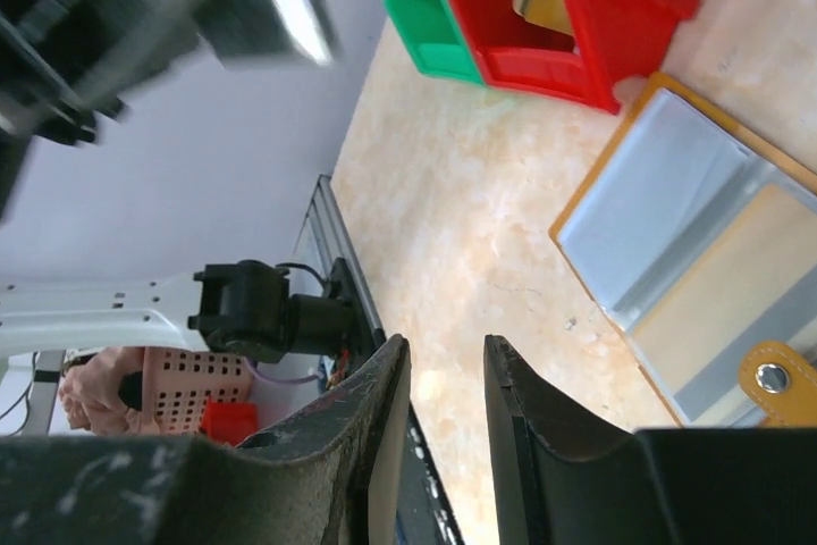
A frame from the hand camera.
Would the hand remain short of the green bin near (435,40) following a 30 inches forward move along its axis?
no

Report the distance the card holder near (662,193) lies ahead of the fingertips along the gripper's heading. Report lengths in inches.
3.5

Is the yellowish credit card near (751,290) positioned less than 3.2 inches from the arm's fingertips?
no

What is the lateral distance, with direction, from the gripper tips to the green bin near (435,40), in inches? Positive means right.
-0.7

